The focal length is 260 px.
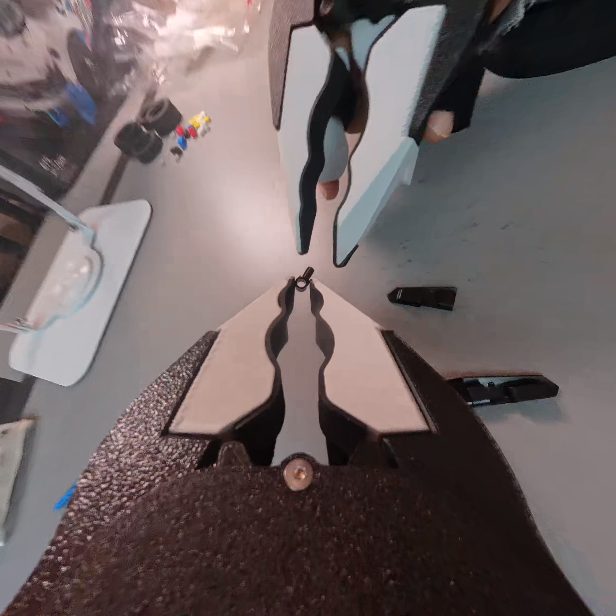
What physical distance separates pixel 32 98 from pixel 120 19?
0.571 feet

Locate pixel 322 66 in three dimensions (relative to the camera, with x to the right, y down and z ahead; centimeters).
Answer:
(0.7, -11.0, 11.8)

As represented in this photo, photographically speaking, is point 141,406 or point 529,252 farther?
point 529,252

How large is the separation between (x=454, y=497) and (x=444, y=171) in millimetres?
202

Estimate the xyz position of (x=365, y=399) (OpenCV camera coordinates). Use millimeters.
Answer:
(16, 25, 71)

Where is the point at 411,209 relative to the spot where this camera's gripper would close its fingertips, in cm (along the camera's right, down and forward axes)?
(7.4, -5.6, 3.3)

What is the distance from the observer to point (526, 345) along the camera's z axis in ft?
0.442

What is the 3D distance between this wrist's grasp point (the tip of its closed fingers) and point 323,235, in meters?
0.071

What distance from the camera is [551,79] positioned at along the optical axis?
0.177m

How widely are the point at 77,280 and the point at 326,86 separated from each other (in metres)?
0.344

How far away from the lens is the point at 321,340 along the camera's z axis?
0.111 m

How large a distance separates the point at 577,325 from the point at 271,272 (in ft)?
0.625

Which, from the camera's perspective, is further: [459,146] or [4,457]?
[4,457]

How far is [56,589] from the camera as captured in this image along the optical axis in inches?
1.58

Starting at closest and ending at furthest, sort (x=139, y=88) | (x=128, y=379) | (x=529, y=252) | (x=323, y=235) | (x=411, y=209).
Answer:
(x=529, y=252) → (x=411, y=209) → (x=323, y=235) → (x=128, y=379) → (x=139, y=88)

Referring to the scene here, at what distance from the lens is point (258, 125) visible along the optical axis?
0.948ft

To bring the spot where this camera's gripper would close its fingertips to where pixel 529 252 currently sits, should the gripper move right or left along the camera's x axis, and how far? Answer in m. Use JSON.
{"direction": "right", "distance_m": 0.127}

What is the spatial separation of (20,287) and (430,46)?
0.556 metres

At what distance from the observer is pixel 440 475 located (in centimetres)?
5.5

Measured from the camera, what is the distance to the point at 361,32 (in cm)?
11.9

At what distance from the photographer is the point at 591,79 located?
16.7 centimetres

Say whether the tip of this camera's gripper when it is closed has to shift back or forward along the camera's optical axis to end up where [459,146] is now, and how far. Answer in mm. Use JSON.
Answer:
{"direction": "forward", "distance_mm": 35}

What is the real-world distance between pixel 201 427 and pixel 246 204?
23.4cm

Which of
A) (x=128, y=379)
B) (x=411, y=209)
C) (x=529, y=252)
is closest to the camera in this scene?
(x=529, y=252)

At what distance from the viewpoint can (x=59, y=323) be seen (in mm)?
305

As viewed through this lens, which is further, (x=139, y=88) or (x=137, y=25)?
(x=139, y=88)

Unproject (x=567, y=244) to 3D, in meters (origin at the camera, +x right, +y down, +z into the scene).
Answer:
(0.143, -0.035, 0.142)
